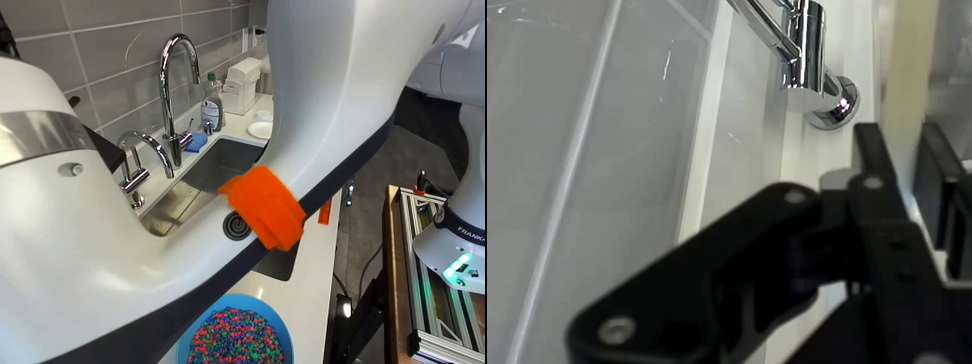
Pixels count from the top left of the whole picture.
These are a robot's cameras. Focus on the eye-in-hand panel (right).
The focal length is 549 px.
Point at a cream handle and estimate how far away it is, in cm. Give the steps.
Pixel: (913, 42)
Edge pixels: (889, 60), (930, 66)
Apparent span = sqrt((930 - 889)**2 + (66 - 60)**2) = 41 px
Physical span ~ 1.2 cm
Depth = focal length * physical span / apparent span = 549 * 1.2 / 41 = 16.1 cm
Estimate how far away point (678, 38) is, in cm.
43.3
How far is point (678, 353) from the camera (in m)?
0.09
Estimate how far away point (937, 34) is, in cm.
71.1
